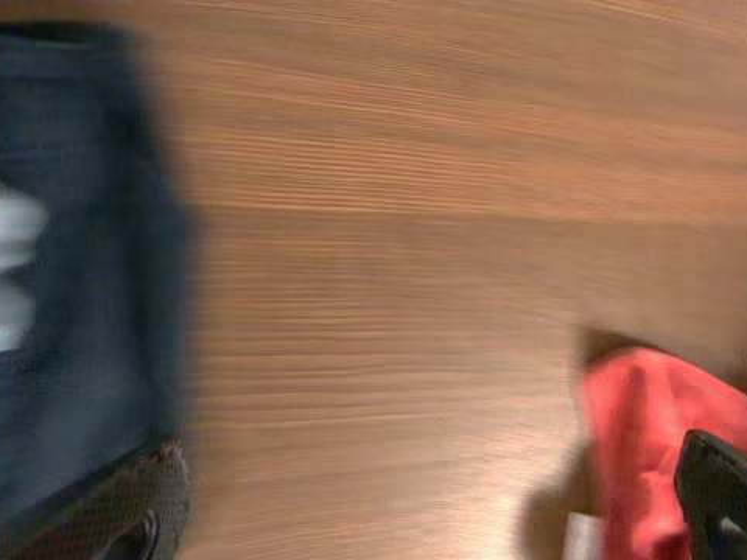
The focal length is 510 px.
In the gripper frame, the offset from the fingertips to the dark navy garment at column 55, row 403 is 13.3 cm left, 4.4 cm down and 6.8 cm forward.
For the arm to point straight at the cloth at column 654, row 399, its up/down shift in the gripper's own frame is 11.3 cm down.
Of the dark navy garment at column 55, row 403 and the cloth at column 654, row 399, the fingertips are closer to the dark navy garment.
